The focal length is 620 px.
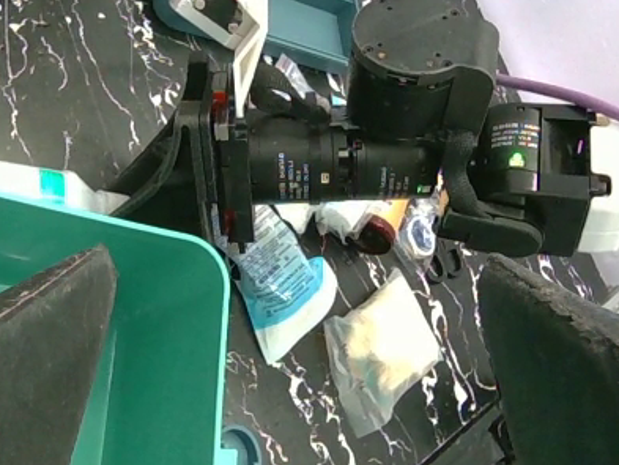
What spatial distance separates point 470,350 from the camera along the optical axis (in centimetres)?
59.9

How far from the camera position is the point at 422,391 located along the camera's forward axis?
0.543 m

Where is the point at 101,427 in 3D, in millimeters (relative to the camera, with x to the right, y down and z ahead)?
(-121, 113, 364)

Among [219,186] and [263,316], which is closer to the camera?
[219,186]

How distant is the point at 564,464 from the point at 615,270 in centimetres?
82.9

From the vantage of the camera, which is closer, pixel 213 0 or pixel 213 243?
pixel 213 0

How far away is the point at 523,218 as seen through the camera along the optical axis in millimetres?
318

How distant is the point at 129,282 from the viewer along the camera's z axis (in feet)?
1.110

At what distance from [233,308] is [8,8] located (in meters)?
0.256

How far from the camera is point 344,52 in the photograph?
1.970ft

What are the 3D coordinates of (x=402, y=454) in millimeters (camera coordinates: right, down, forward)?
(74, 177, 508)

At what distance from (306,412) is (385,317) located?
3.76 inches

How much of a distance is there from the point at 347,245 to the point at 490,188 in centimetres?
22.2

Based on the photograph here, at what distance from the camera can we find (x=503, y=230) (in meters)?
0.321

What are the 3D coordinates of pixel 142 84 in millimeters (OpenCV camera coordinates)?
(-124, -110, 449)

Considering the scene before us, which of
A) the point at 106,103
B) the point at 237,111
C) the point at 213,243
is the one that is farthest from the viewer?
the point at 106,103

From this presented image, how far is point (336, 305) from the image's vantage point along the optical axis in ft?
1.665

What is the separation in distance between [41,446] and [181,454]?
19.2 cm

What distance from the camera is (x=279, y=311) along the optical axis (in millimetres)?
451

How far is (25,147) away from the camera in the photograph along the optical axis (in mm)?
381

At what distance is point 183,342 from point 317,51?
1.043 feet

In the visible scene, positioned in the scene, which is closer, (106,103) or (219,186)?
(219,186)

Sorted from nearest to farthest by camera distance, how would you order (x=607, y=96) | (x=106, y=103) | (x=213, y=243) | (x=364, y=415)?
(x=213, y=243) → (x=106, y=103) → (x=364, y=415) → (x=607, y=96)
